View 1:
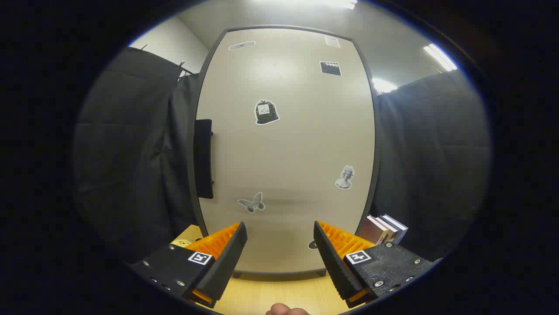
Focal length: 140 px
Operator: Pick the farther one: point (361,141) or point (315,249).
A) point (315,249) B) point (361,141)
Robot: A
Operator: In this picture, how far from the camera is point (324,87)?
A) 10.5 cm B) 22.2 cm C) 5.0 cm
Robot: B
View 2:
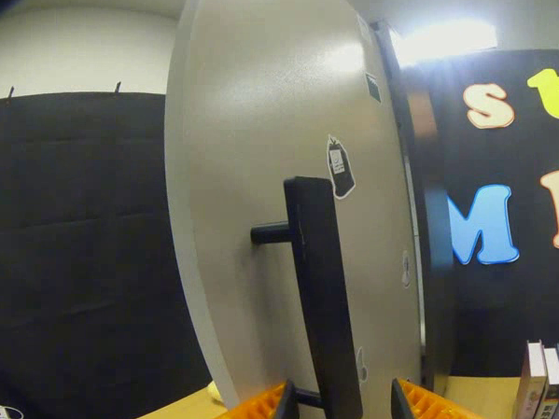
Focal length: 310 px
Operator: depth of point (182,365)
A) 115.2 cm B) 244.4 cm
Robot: A
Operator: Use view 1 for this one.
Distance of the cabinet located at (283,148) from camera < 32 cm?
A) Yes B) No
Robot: A
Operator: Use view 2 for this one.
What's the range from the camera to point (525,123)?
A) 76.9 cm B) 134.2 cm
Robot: A
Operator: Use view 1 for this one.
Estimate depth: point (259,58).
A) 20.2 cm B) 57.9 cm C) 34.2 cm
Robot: A
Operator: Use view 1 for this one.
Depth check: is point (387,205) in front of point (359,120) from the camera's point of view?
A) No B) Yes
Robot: A
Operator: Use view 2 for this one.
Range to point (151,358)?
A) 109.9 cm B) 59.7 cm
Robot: A
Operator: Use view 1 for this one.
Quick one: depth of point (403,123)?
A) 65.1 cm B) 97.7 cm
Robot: A
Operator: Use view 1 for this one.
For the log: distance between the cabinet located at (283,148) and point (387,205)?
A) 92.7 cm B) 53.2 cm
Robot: A
